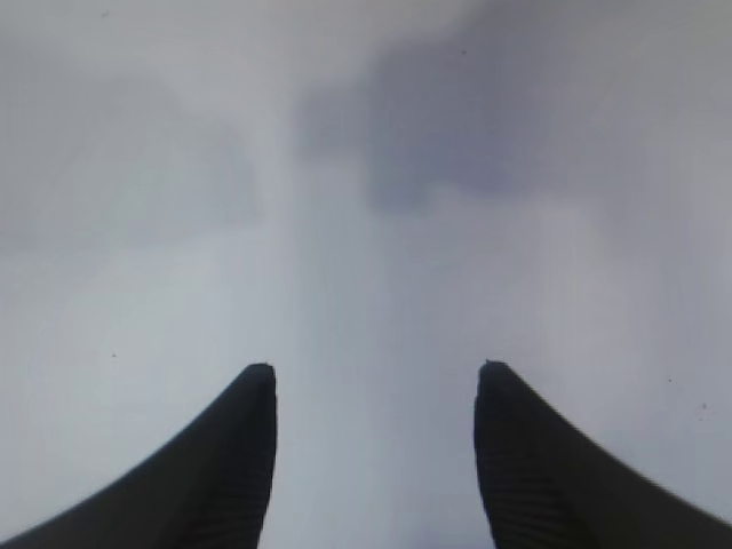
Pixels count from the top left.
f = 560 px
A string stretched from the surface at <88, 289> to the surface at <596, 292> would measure 0.201 m.
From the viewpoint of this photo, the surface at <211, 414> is 0.095 m away.
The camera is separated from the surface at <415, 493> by 0.242 m.
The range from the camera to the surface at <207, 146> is 0.208 m.
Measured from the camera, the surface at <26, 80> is 0.197 m away.
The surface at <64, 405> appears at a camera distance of 0.217 m.
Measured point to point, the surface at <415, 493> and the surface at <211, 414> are 0.171 m apart.
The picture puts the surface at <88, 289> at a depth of 0.211 m.
